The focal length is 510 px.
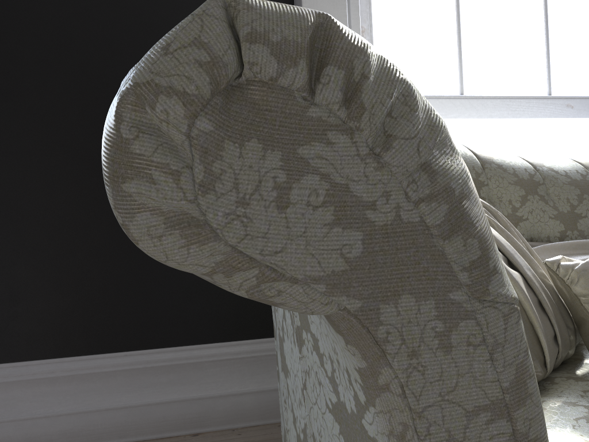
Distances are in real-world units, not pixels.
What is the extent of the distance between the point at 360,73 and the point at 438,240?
0.45 ft

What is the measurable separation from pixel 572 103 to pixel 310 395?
2177 millimetres

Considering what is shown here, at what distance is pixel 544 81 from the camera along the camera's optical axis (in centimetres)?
226

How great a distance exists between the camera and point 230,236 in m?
0.35

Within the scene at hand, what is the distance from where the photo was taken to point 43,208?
1865 millimetres

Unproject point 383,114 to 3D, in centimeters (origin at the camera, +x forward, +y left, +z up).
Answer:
(37, -6, 8)

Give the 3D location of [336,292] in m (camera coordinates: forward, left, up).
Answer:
(0.37, -0.03, -0.04)

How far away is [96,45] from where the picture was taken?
190 cm

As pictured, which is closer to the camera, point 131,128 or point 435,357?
point 131,128

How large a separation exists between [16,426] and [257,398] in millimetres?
863

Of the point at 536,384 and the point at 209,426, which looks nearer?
the point at 536,384

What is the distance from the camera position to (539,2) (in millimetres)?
2259

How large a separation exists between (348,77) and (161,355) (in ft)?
5.79

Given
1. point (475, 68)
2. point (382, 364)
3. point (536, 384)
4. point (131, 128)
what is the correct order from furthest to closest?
1. point (475, 68)
2. point (536, 384)
3. point (382, 364)
4. point (131, 128)

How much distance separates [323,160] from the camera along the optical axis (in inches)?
14.4

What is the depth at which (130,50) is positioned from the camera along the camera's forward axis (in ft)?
6.33

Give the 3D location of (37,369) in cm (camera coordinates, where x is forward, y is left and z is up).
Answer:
(184, 93, -50)

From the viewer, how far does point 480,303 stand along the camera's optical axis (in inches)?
15.3

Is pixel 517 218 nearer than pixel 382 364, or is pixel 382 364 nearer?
pixel 382 364

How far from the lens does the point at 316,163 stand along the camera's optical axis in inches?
14.3

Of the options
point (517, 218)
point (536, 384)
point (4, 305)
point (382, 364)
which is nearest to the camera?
point (382, 364)

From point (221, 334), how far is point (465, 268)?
1.71 metres

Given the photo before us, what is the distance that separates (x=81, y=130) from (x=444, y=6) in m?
1.56
